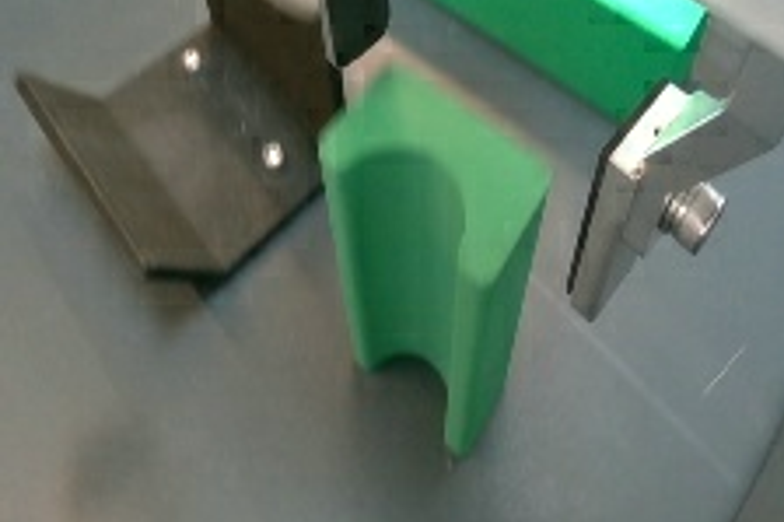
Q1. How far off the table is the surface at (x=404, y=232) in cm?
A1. 6.9 cm

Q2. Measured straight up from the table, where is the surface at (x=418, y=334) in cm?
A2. 1.9 cm

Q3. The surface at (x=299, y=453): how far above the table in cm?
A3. 0.0 cm

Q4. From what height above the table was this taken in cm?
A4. 21.5 cm

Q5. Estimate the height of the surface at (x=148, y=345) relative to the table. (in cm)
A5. 0.0 cm

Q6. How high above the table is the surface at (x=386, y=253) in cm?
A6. 6.0 cm

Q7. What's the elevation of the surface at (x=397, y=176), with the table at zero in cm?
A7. 9.0 cm

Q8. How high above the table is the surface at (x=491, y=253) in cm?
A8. 10.0 cm

